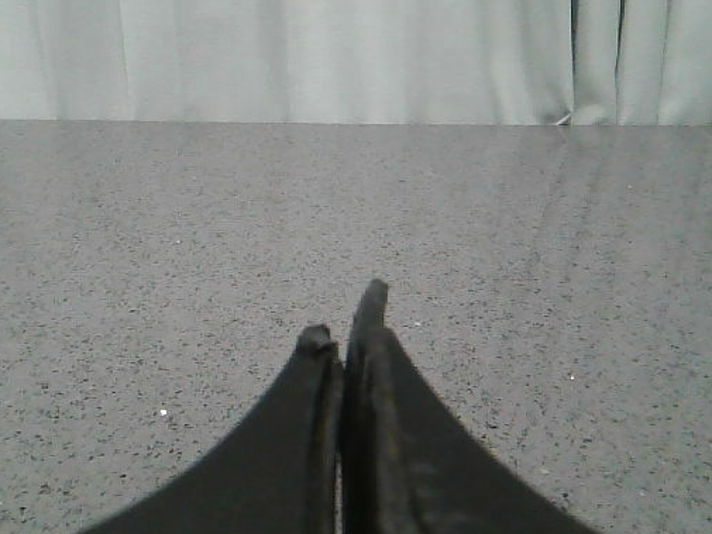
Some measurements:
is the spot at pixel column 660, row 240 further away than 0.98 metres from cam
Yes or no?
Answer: No
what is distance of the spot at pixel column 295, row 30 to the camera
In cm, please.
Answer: ~78.5 centimetres
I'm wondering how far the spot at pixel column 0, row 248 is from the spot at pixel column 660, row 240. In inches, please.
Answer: ~20.4 inches
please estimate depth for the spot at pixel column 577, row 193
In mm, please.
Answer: ~650 millimetres
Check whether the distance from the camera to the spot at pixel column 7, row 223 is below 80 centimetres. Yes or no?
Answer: Yes
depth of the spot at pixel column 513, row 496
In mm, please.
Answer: ~73 millimetres
